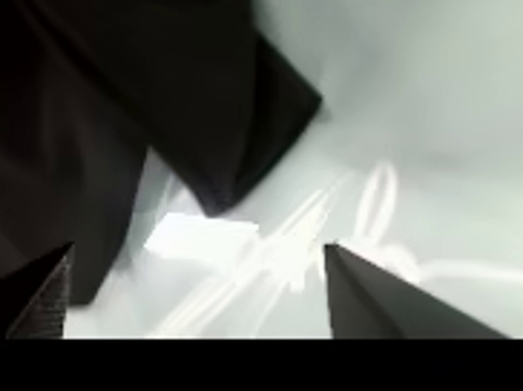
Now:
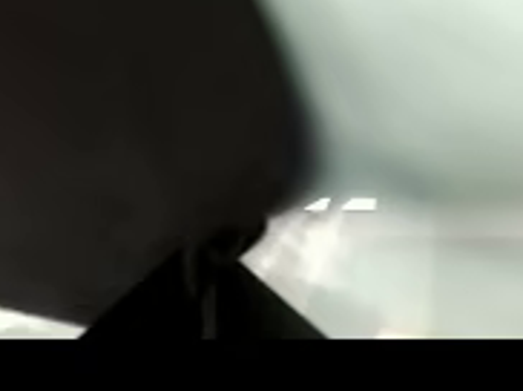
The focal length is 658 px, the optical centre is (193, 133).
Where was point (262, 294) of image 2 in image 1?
on the gripper
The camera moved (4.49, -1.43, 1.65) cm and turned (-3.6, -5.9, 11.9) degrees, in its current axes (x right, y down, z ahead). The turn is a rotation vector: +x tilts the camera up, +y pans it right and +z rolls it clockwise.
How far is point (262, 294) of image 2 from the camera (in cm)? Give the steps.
Match in image 1: it moves with the camera, so can't triangulate
Estimated depth: about 15.4 cm
